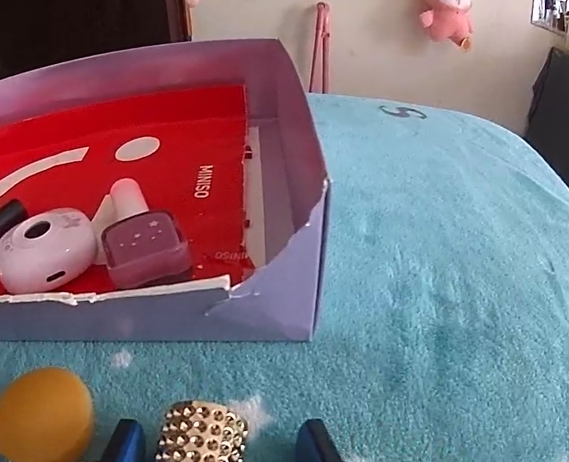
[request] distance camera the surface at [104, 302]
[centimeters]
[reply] 11.5
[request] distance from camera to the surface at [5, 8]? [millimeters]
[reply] 838
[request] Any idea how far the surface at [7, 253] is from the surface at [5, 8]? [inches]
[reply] 45.2
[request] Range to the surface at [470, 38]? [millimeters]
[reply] 1086
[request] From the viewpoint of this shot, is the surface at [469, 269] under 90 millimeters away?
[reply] No.
